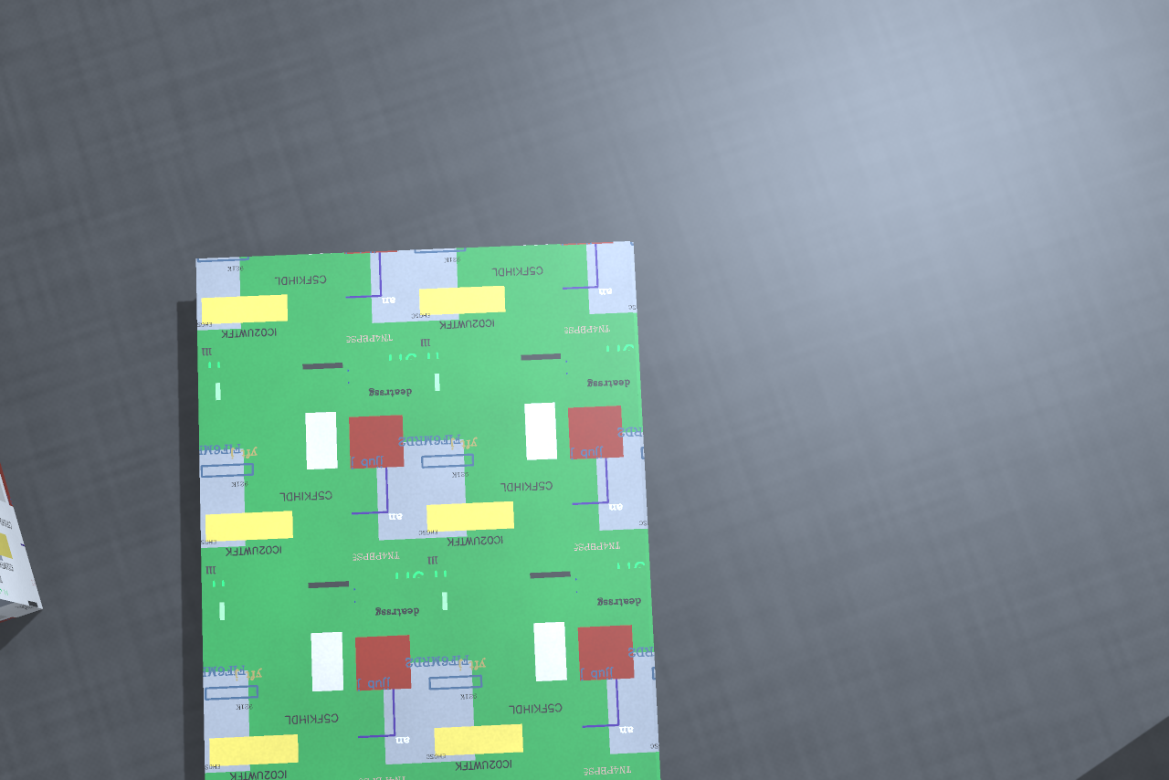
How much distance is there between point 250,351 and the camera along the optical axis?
575 millimetres

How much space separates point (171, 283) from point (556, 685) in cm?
15.9

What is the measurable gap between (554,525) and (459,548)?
0.026m

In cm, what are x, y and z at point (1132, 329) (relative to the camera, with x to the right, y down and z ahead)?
(15.6, -1.7, 60.4)

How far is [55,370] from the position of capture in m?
0.596

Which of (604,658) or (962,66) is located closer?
(604,658)

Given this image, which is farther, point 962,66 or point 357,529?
point 962,66

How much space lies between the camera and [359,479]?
57.0 centimetres

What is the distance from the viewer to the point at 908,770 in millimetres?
583

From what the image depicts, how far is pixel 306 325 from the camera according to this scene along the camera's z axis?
57.6 centimetres

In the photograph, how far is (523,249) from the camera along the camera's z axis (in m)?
0.581

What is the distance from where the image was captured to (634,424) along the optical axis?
57.4 centimetres

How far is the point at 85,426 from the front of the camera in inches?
23.38

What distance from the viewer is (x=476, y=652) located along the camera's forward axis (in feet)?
1.848

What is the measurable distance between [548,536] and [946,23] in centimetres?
19.2

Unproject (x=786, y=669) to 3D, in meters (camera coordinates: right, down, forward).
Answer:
(0.056, 0.078, 0.587)

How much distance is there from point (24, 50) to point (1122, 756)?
14.56 inches

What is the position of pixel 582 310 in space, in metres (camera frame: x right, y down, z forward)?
(-0.001, -0.022, 0.578)

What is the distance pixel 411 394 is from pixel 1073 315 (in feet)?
0.624

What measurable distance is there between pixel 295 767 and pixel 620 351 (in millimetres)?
141
